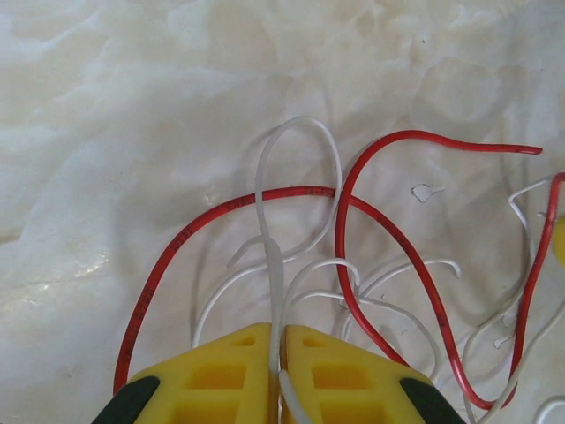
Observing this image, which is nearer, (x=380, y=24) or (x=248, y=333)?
(x=248, y=333)

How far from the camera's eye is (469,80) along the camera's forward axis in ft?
0.473

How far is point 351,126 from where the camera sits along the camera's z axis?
126 millimetres

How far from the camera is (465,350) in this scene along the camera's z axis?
0.144 meters

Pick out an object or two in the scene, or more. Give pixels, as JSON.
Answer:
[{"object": "white cable", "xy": [274, 263]}, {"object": "red cable", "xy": [400, 236]}]

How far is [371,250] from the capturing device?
129 millimetres

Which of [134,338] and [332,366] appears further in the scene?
[134,338]

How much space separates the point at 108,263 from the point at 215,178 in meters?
0.040

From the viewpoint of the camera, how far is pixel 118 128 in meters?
0.100

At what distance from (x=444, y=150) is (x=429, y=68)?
0.033 metres

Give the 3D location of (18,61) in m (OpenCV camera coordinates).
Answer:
(-0.069, -0.041, 0.092)

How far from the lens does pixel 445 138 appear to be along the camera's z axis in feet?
0.454

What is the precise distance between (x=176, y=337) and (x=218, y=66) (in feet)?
0.281

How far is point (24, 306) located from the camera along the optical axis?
0.093 m

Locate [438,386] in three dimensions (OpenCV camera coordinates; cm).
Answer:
(6.6, 7.0, 14.0)

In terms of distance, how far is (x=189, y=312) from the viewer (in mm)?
107

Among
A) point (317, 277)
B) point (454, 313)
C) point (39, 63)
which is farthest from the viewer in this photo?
point (454, 313)

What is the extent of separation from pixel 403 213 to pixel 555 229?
7.9 centimetres
